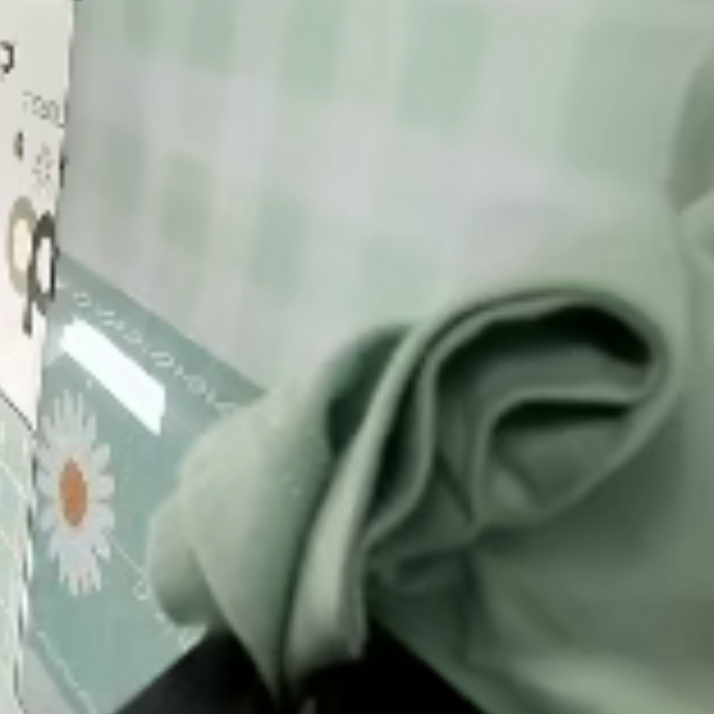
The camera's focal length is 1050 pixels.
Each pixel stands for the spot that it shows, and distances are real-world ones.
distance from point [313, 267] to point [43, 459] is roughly thirty-two centimetres
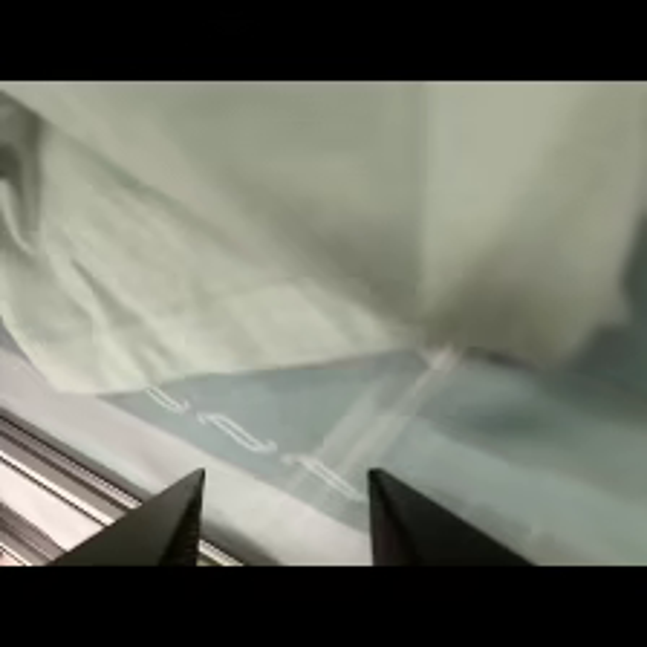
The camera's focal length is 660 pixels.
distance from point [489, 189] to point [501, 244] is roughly one centimetre
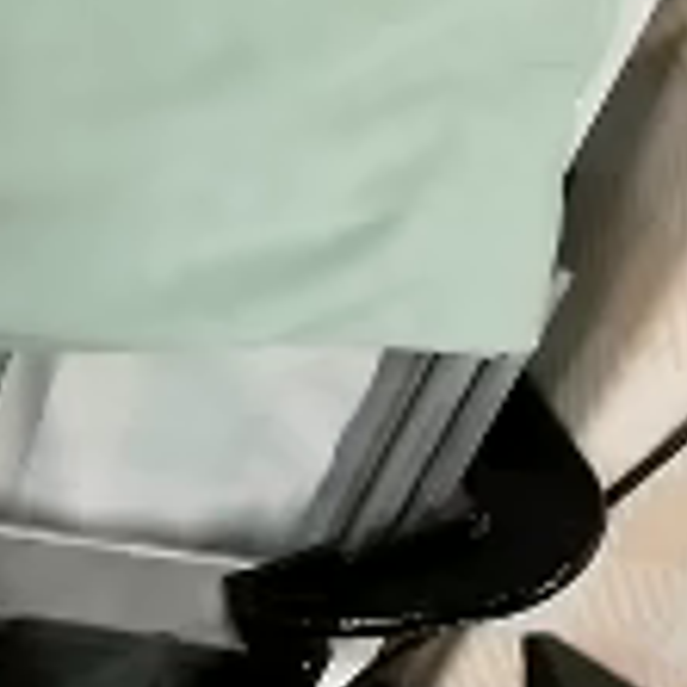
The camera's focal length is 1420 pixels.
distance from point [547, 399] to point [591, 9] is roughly sixteen centimetres
